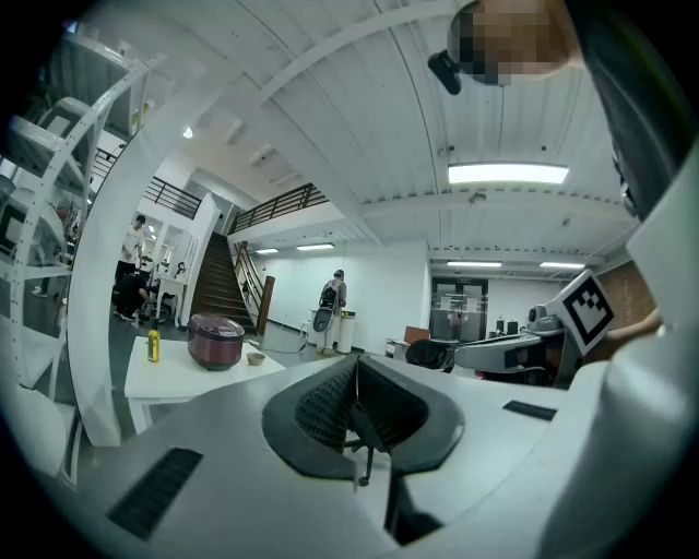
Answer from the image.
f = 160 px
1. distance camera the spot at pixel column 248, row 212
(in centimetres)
539.8 centimetres
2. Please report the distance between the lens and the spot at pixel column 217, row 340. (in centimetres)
57.1 centimetres
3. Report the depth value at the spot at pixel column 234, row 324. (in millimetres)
739 millimetres
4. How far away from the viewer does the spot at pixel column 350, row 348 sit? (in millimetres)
3167 millimetres
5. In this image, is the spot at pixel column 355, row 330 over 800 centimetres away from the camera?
no
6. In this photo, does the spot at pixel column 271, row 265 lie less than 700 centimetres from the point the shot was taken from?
yes
